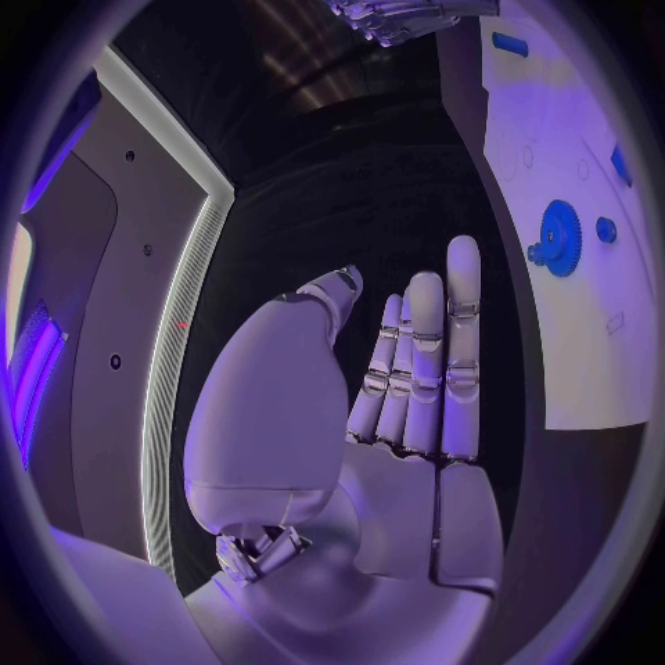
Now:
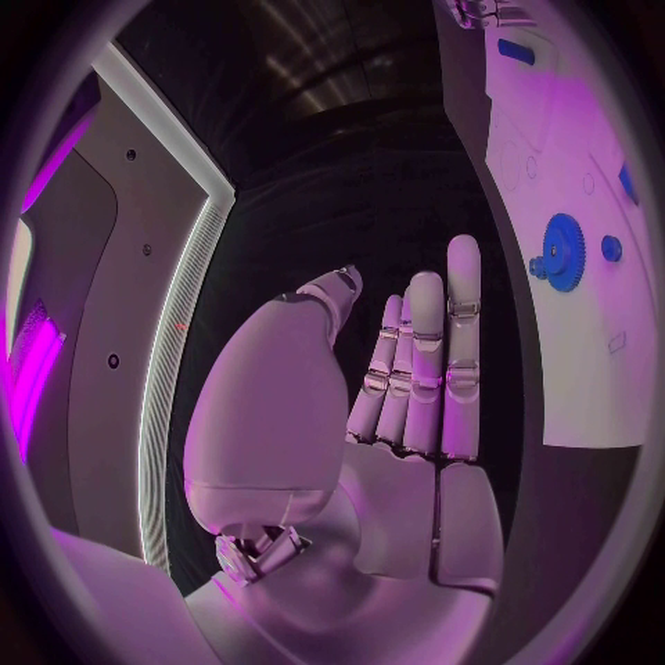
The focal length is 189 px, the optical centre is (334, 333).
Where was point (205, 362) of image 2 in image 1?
[207, 360]
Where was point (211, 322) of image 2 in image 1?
[212, 320]
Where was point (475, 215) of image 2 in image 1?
[475, 208]
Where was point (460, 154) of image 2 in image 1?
[459, 147]
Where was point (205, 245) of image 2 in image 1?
[205, 245]
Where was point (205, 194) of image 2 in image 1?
[205, 193]
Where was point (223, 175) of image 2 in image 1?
[222, 173]
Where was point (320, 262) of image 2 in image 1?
[320, 258]
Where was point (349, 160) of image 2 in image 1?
[348, 155]
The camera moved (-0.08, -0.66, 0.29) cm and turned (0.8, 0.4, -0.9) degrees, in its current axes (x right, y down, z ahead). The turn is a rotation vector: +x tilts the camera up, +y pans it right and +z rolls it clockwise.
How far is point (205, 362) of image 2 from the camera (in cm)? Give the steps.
Same point in image 1: (207, 360)
Lens distortion: too large to triangulate
Depth by eye: about 101.9 cm
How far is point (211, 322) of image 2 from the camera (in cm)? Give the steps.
Same point in image 1: (212, 320)
Lens distortion: too large to triangulate
Depth by eye: about 107.5 cm
